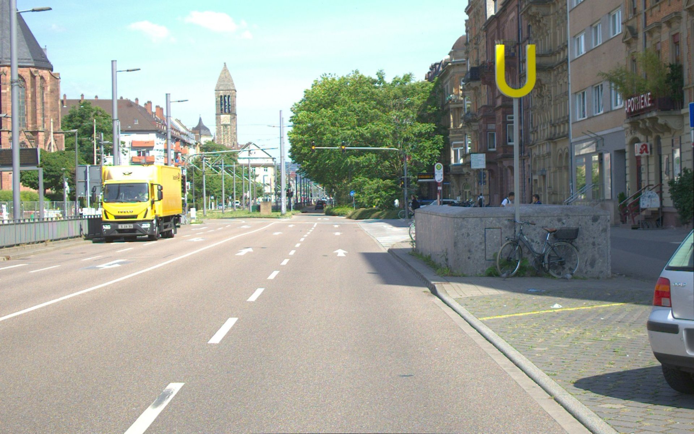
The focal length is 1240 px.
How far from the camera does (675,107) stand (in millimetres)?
47100

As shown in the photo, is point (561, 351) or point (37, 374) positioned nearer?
point (37, 374)

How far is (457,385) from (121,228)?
43.3 m

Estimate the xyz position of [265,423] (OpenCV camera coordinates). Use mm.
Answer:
(-540, 1425, 8426)

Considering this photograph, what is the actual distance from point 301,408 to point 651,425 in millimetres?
2513

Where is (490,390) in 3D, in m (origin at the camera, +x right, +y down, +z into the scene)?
(1.18, 1.43, 10.00)

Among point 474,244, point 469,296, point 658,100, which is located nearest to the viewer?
point 469,296

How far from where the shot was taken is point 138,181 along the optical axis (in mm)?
52889

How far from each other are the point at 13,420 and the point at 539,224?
16652mm

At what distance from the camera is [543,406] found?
9319mm

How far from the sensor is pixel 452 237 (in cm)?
2677

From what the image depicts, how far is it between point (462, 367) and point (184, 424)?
12.2 ft

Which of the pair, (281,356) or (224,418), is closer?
(224,418)

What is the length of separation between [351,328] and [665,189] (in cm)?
3730

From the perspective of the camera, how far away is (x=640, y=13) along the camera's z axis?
54.8 meters

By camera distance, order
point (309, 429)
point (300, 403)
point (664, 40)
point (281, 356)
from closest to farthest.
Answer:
1. point (309, 429)
2. point (300, 403)
3. point (281, 356)
4. point (664, 40)

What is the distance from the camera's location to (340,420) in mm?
8581

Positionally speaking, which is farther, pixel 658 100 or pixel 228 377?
pixel 658 100

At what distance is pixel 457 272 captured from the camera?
2408 cm

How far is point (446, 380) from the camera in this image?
10557 mm

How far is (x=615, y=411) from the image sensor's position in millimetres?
8824

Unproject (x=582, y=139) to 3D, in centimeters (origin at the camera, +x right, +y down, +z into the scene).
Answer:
(1333, -409, 6929)

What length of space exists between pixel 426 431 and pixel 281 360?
3.83m
